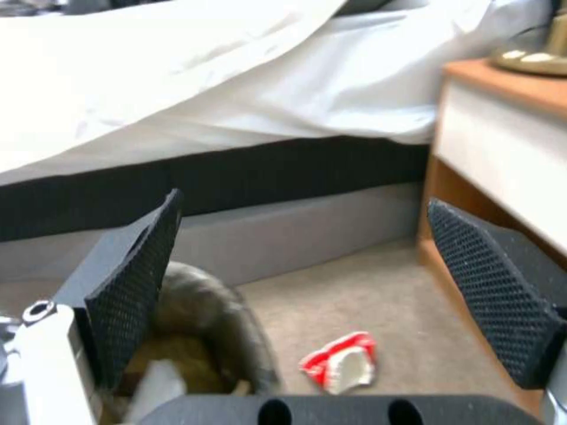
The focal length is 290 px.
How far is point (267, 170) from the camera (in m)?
0.745
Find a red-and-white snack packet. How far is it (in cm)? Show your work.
Pixel: (341, 366)
Edges: (312, 379), (374, 352)
Apparent size = √((374 − 312)² + (379 − 352)²) = 68 px
Real size ≈ 14.3 cm
Depth = focal length × real size / apparent size = 290 × 14.3 / 68 = 61.0 cm
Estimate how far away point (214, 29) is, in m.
0.558
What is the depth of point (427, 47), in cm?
63.8
